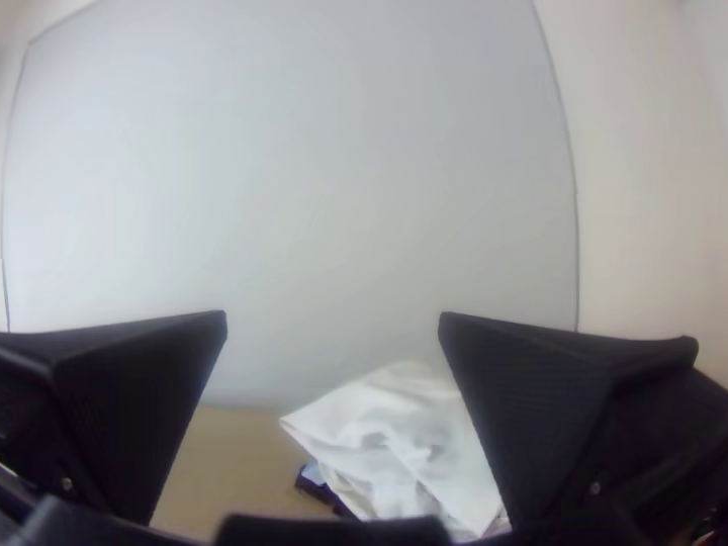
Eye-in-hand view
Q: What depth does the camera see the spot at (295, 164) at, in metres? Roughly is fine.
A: About 0.72 m from the camera.
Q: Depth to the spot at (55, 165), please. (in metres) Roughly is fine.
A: Somewhere near 0.73 m.
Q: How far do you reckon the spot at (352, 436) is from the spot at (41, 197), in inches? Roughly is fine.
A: My estimate is 46 in.
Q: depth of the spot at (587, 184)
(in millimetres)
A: It's about 708 mm away.
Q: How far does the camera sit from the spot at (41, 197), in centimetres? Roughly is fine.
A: It's roughly 74 cm from the lens.
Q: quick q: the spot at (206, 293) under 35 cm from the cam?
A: nope
